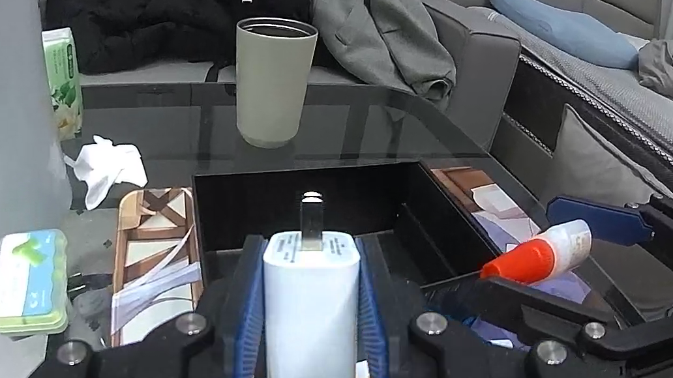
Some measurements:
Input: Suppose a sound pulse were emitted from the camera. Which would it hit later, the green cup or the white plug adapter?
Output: the green cup
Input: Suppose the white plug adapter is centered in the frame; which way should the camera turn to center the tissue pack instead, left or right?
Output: left
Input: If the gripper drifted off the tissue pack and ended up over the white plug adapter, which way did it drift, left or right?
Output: right
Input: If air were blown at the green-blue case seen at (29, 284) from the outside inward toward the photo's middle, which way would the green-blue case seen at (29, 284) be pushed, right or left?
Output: right
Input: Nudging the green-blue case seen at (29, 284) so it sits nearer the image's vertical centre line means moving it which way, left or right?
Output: right
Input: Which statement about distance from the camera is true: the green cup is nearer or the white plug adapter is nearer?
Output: the white plug adapter is nearer
